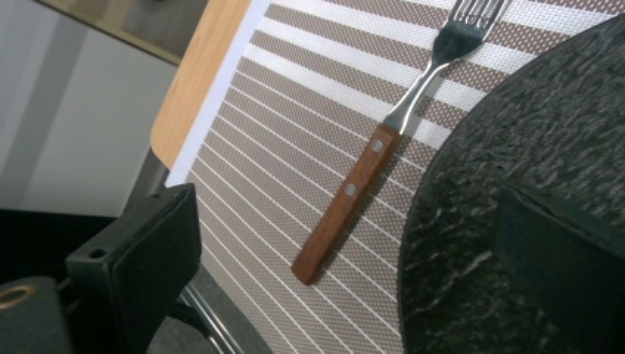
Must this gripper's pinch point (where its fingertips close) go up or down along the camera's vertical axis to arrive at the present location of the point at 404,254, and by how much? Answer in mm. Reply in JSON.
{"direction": "down", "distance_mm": 26}

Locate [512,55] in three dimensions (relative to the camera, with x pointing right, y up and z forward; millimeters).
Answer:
(93, 57, 148)

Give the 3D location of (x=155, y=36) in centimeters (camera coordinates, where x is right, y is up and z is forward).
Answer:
(-75.9, 68.0, 153.0)

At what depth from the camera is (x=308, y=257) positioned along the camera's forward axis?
0.18 m

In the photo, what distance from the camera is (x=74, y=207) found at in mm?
1168

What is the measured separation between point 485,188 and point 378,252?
0.212 feet

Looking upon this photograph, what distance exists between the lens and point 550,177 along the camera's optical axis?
0.12m

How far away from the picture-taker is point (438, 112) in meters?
0.16

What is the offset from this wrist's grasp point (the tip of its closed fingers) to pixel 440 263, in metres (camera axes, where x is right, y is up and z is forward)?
(0.042, -0.028, 0.017)

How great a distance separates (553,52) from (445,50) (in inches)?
2.03

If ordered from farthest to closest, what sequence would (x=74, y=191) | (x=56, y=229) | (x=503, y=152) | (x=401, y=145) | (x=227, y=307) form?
(x=74, y=191) > (x=56, y=229) > (x=227, y=307) > (x=401, y=145) > (x=503, y=152)

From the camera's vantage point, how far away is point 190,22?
4.965ft

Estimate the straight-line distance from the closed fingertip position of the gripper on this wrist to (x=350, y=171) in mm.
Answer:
74

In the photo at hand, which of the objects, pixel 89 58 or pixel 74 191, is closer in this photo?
pixel 89 58

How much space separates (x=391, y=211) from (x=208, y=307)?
155 millimetres

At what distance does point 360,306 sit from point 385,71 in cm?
13.1

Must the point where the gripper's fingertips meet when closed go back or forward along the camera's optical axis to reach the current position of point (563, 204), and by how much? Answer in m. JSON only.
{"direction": "back", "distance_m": 0.040}

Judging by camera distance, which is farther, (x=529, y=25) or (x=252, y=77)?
(x=252, y=77)

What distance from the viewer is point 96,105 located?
1.10 m

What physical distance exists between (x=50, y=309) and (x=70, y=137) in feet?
4.27

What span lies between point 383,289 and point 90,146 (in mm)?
1282

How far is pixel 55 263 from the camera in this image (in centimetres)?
92.8

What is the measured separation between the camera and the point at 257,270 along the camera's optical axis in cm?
21.4

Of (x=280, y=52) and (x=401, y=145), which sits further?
(x=280, y=52)

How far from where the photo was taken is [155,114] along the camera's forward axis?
1249mm

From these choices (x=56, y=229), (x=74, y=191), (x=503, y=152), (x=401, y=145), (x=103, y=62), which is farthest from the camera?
(x=74, y=191)

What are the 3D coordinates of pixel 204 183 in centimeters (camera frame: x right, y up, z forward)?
(-8.7, -0.5, 25.6)
